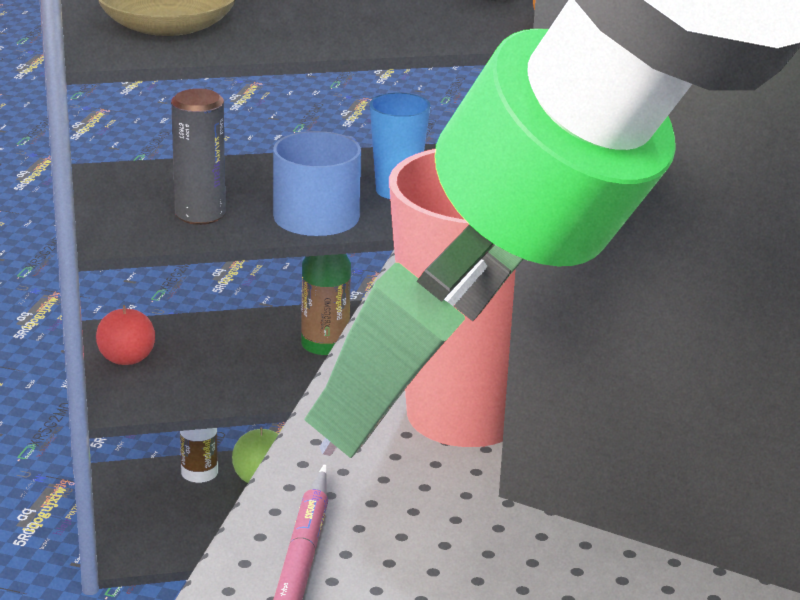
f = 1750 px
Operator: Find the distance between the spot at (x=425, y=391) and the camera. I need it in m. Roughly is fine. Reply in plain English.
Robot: The camera sees the spot at (x=425, y=391) at a depth of 0.75 m.
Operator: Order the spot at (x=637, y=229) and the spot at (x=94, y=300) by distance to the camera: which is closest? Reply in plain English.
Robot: Weighing the spot at (x=637, y=229) against the spot at (x=94, y=300) for camera distance, the nearer is the spot at (x=637, y=229).
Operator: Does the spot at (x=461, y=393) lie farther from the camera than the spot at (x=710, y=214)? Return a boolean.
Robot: true
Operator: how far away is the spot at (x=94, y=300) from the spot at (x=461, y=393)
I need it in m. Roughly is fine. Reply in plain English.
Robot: The spot at (x=461, y=393) and the spot at (x=94, y=300) are 1.84 m apart.
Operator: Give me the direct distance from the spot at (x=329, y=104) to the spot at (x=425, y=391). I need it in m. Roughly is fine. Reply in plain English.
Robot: The distance separating the spot at (x=329, y=104) and the spot at (x=425, y=391) is roughly 2.46 m.
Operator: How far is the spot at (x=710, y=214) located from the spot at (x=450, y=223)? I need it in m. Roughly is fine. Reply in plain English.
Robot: The segment joining the spot at (x=710, y=214) and the spot at (x=450, y=223) has a length of 0.11 m.
